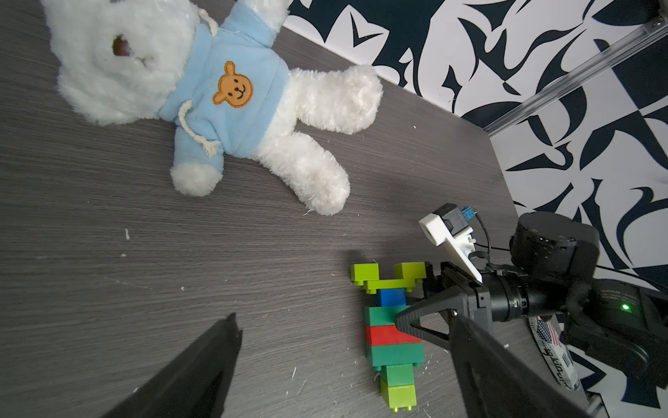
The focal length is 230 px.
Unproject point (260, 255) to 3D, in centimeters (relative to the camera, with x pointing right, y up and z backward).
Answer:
(-9.1, -5.8, -26.8)

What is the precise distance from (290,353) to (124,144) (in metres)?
0.26

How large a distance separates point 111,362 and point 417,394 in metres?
0.33

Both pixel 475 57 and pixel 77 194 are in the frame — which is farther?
pixel 475 57

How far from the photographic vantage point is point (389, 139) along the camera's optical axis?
0.48 metres

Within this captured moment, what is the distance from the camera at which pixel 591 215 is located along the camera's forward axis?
0.61 m

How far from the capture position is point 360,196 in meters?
0.39

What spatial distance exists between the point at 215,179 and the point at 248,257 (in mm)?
86

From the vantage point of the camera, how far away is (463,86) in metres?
0.66

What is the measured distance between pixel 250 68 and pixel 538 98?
87.0 cm

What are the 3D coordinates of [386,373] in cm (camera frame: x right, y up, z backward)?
(5.4, -19.0, -27.4)

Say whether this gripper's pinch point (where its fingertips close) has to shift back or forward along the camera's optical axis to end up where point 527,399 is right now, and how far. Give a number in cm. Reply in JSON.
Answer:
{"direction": "back", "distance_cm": 3.9}

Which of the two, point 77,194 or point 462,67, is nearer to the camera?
point 77,194

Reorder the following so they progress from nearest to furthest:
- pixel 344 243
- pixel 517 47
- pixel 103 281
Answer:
pixel 103 281, pixel 344 243, pixel 517 47

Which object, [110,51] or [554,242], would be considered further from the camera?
[554,242]

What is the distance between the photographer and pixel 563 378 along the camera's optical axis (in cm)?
47.9

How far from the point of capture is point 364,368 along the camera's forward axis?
28.6 centimetres

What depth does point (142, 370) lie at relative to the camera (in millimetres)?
189

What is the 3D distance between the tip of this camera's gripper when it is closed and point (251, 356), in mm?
185

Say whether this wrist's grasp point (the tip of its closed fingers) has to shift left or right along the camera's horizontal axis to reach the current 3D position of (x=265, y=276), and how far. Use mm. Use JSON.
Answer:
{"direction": "left", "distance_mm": 84}

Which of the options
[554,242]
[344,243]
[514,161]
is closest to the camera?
[554,242]

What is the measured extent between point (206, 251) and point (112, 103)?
0.15 meters

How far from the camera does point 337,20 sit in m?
0.47

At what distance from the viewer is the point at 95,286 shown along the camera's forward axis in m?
0.19

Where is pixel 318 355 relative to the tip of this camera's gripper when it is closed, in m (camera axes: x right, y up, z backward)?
(-0.025, -0.112, -0.169)

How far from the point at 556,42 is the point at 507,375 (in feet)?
2.76

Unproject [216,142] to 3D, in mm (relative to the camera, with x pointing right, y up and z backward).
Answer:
(-125, 55, -236)
